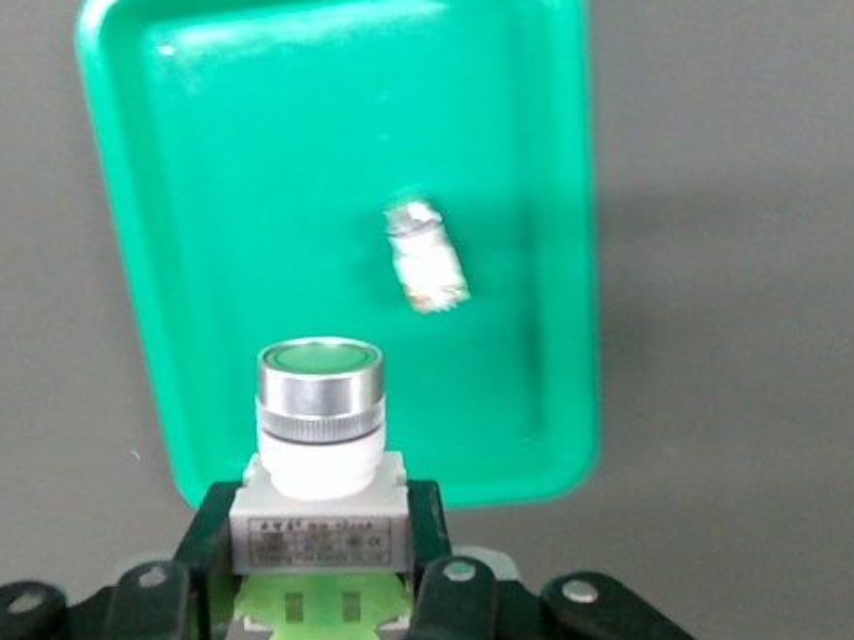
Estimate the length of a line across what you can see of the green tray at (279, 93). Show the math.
Physical span ≈ 26.3 cm
Edges: (123, 258), (590, 199)
Span in pixels = √((590 − 123)² + (258 − 199)²) = 471 px
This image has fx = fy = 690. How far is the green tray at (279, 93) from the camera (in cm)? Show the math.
Distance from the camera = focal length × physical span ÷ span in pixels = 690 × 26.3 ÷ 471 = 38.5 cm
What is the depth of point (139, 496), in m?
0.48
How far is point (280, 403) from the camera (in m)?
0.15
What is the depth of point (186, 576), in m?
0.12
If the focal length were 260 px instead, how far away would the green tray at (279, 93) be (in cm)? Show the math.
Distance from the camera = focal length × physical span ÷ span in pixels = 260 × 26.3 ÷ 471 = 14.5 cm
